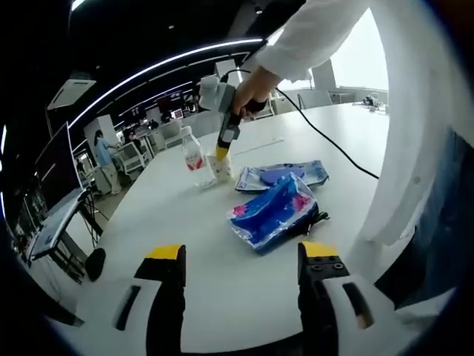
Sweeping upward from the bottom border of the picture, would the blue tissue packet near x=262, y=222 be reached before the small plastic bottle near x=196, y=161?
Yes.
If this image loads line by line from the top down, which of the blue tissue packet near x=262, y=222 or the small plastic bottle near x=196, y=161 appears on screen first?
The small plastic bottle.
If an editor dragged the two together until they overlapped, respecting occlusion by depth, which of the blue tissue packet near x=262, y=222 or the paper cup would get covered?
The paper cup.
